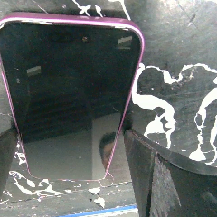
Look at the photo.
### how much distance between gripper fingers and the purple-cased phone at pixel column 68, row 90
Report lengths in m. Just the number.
0.046

